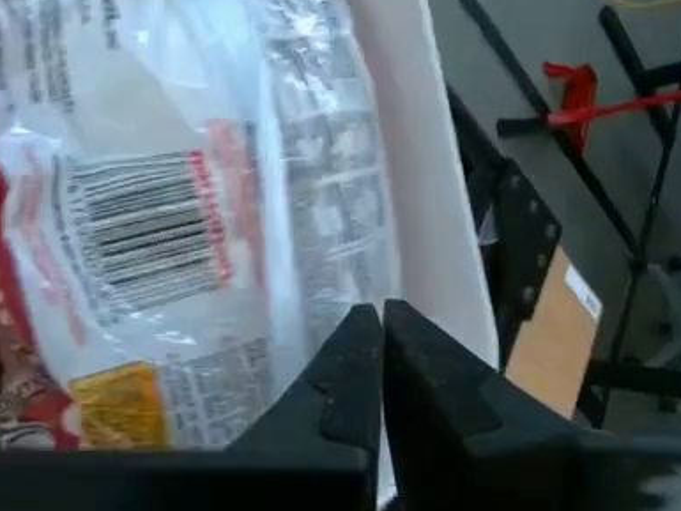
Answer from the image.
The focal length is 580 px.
Query: which is nearer, the spot at (536, 25) or the spot at (7, 457)
A) the spot at (7, 457)
B) the spot at (536, 25)
Result: A
Query: Check: the spot at (623, 89) nearer than 0.91 m to camera?
A) Yes
B) No
Result: B
Query: For this photo, is the spot at (641, 333) or the spot at (499, 273) closer to the camera?
A) the spot at (499, 273)
B) the spot at (641, 333)
Result: A
Query: Which object, the spot at (411, 73) or the spot at (611, 184), has more distance to the camera?
A) the spot at (411, 73)
B) the spot at (611, 184)
Result: B
